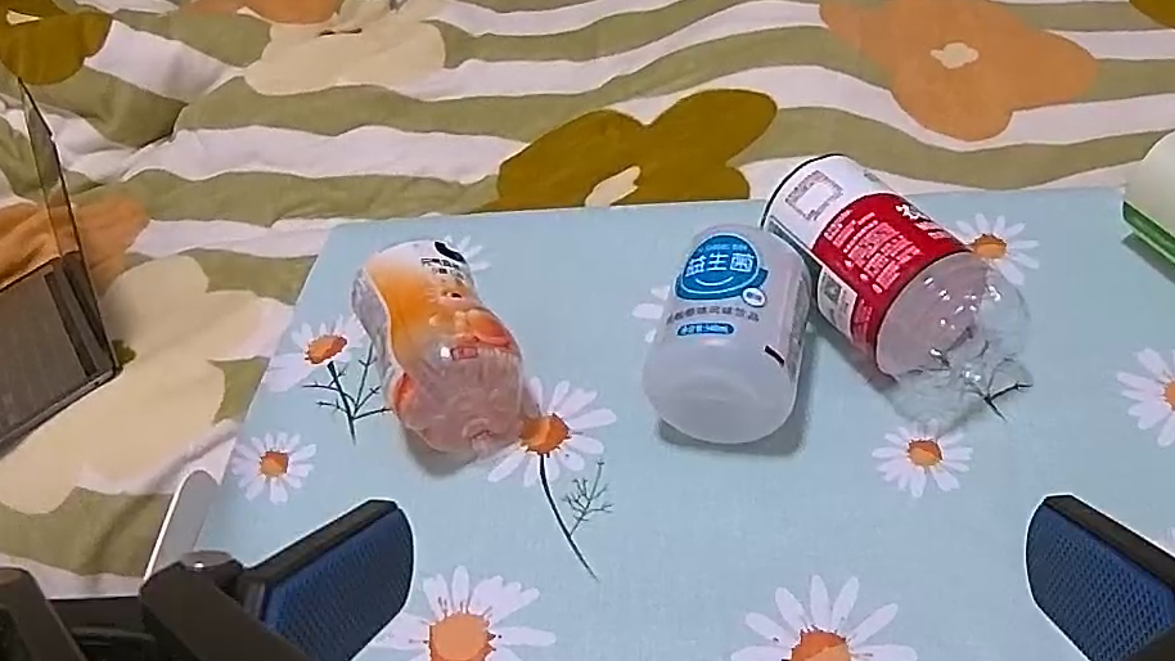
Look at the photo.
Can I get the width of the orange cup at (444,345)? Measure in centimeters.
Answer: 5.3 cm
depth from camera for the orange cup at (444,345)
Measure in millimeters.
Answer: 363 mm
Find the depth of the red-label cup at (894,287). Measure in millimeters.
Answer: 378 mm
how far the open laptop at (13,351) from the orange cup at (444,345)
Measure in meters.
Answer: 0.635 m
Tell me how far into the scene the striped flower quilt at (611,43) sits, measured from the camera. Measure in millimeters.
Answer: 1012 mm
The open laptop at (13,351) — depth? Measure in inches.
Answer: 27.6 in
